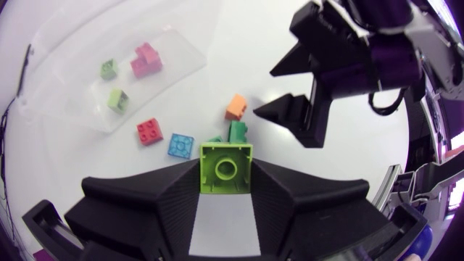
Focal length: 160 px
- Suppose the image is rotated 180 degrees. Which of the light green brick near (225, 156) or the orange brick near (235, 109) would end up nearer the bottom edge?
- The orange brick.
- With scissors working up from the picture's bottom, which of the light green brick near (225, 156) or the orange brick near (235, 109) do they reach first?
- The light green brick.
